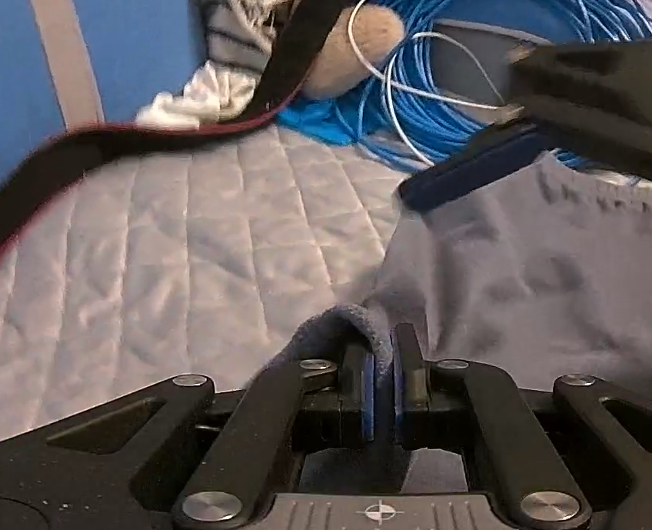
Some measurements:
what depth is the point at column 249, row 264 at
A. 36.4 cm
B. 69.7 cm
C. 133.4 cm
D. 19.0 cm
A
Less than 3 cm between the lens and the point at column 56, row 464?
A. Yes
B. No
B
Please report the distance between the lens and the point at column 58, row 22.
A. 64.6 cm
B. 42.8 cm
B
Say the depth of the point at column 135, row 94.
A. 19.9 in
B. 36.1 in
A
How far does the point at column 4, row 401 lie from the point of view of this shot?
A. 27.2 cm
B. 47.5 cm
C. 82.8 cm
A
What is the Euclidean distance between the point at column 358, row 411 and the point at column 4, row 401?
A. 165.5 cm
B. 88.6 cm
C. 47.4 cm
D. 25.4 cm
D
